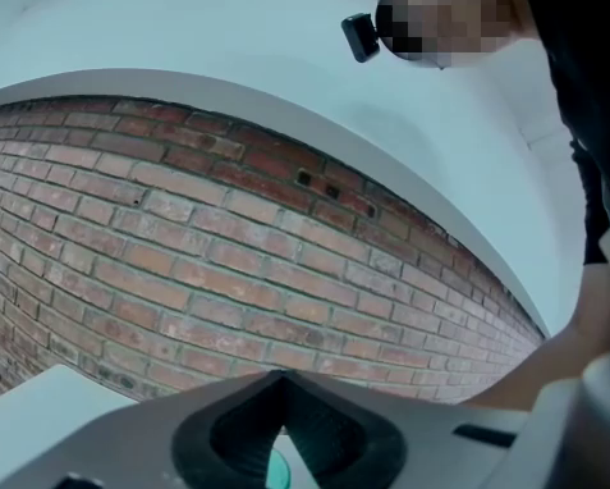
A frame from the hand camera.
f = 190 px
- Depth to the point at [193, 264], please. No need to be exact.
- Somewhere near 35 centimetres.
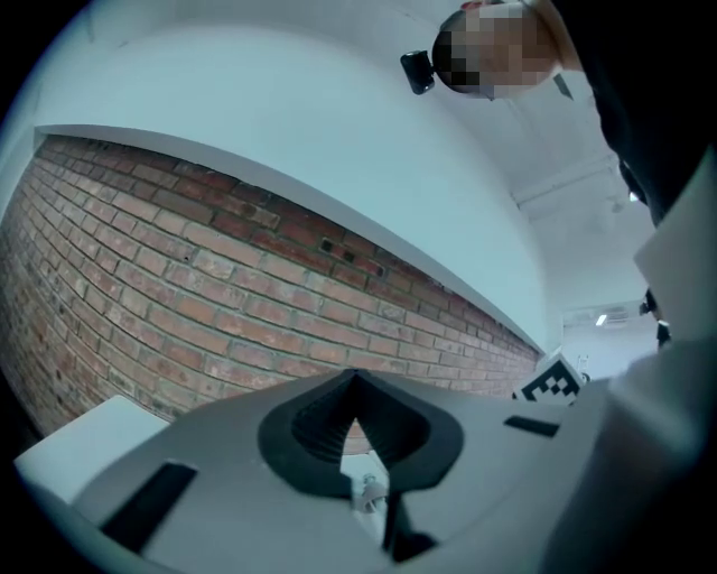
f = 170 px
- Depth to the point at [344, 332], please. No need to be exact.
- Somewhere near 48 centimetres.
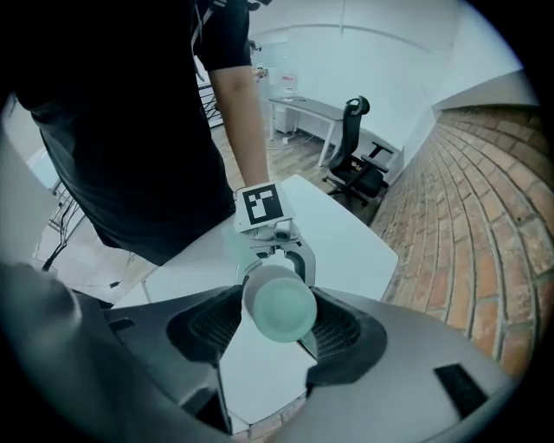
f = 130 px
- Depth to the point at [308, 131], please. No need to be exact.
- Somewhere near 245 centimetres.
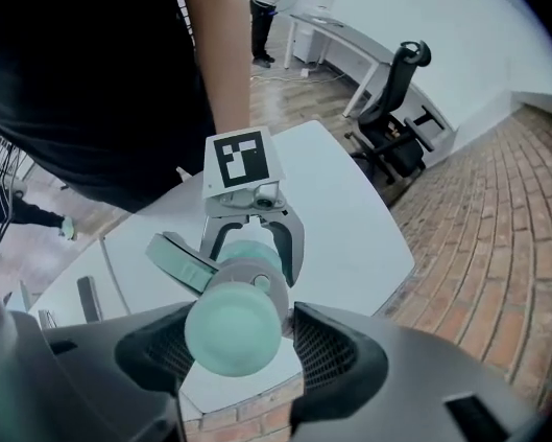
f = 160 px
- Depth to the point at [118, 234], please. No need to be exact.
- Somewhere near 31 centimetres.
